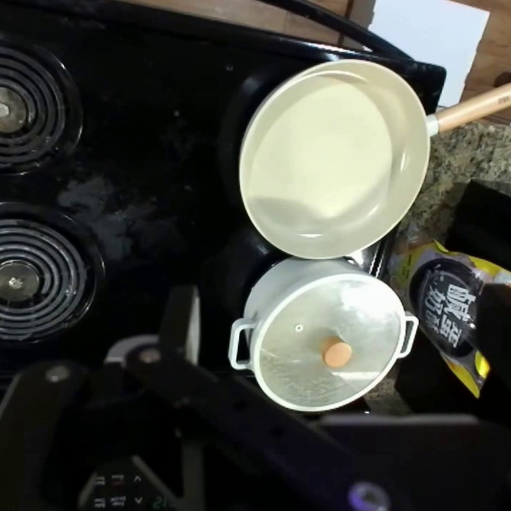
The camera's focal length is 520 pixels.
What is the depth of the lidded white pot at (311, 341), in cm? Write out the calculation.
True span ≈ 26.3 cm
Opposite edges: (257, 281), (377, 383)
Span in the image = √((377 − 257)² + (383 − 281)²) = 157 px
Distance from the camera = focal length × true span ÷ span in the image = 520 × 26.3 ÷ 157 = 87.1 cm
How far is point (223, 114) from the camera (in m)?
0.73
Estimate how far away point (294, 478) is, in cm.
7.3
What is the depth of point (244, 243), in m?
0.83
